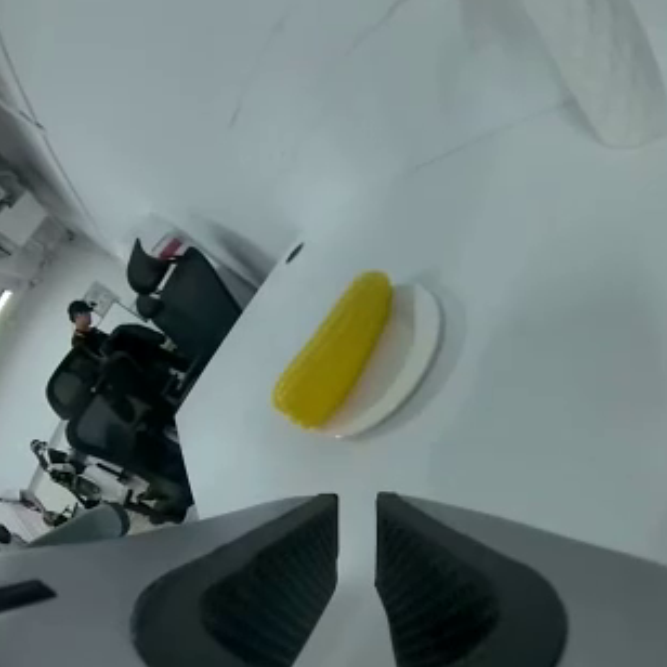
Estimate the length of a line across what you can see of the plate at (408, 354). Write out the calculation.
Real span ≈ 13.7 cm
Edges: (354, 437), (432, 292)
Apparent span = √((432 − 354)² + (437 − 292)²) = 165 px
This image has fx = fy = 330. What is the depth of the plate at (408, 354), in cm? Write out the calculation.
Depth = focal length × real span ÷ apparent span = 330 × 13.7 ÷ 165 = 27.4 cm
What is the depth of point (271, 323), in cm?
60.4
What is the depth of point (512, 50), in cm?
29.0
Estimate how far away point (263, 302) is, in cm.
76.0
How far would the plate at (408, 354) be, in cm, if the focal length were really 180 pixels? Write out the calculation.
Depth = focal length × real span ÷ apparent span = 180 × 13.7 ÷ 165 = 14.9 cm
